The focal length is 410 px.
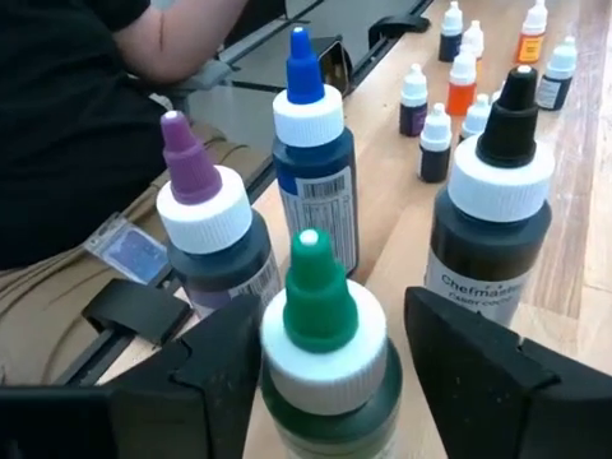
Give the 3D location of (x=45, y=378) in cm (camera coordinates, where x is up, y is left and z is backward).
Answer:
(-16.5, 28.9, -44.8)

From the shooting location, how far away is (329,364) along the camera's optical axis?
0.083 meters

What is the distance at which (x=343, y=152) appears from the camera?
0.168 meters

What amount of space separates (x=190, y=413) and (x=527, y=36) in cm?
40.6

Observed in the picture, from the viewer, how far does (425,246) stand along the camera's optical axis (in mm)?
227

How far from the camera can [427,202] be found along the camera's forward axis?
0.253 meters

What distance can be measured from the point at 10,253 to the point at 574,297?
23.25 inches

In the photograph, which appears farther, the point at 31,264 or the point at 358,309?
the point at 31,264

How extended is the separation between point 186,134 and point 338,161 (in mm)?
72

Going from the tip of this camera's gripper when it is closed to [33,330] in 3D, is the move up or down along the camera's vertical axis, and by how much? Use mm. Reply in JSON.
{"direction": "down", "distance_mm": 99}

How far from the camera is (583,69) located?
34.6cm

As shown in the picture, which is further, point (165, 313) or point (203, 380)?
point (165, 313)

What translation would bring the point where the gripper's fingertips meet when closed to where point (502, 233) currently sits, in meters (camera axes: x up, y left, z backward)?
(0.018, -0.051, -0.016)

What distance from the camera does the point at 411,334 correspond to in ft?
0.328

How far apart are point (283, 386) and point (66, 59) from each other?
590mm

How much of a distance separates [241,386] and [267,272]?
0.211ft

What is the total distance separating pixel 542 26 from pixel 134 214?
51.6 centimetres

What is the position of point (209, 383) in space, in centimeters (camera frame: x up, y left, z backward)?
(-2.3, 1.5, -6.3)

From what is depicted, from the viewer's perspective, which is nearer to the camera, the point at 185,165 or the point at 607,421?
the point at 607,421

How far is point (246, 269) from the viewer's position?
133 mm

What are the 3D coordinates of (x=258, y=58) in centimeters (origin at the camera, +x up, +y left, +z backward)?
(104.3, 29.3, -251.6)

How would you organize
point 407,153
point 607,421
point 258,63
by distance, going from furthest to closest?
point 258,63
point 407,153
point 607,421

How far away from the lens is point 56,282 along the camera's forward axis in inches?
20.17

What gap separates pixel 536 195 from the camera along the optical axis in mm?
118

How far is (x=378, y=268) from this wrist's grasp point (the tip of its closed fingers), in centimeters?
11.5

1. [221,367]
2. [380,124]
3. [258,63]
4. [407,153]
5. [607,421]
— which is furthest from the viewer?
[258,63]

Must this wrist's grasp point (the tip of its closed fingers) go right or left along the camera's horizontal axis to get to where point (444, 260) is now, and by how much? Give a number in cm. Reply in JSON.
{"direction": "right", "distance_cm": 3.9}
